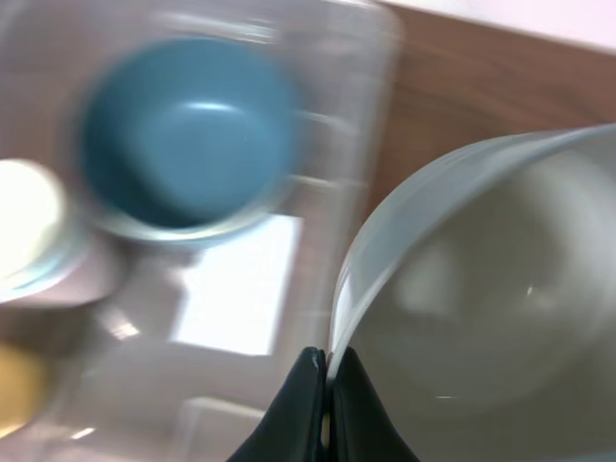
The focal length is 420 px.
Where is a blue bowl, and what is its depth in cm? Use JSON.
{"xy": [189, 134], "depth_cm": 37.0}
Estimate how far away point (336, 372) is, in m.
0.078
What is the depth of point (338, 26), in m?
0.476
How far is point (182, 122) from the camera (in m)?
0.369
